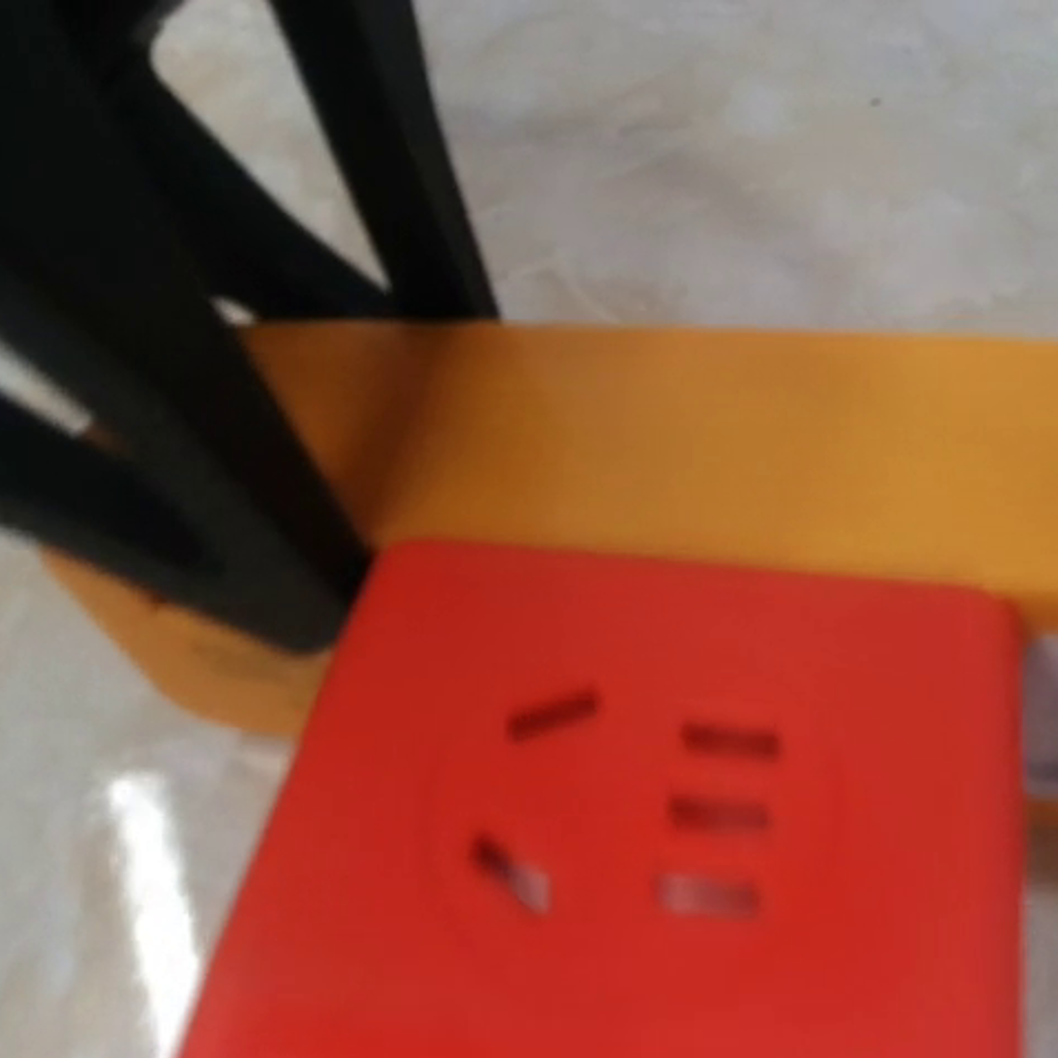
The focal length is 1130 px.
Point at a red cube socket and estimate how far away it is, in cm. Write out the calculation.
Position in the image: (617, 810)
Edges: (278, 804), (1019, 804)
Apparent size = 1019 - 278 = 741 px
Real size ≈ 5.6 cm
Depth = focal length · real size / apparent size = 1130 · 5.6 / 741 = 8.5 cm
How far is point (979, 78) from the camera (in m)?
0.215
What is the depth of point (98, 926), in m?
0.143
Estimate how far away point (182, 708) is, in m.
0.149
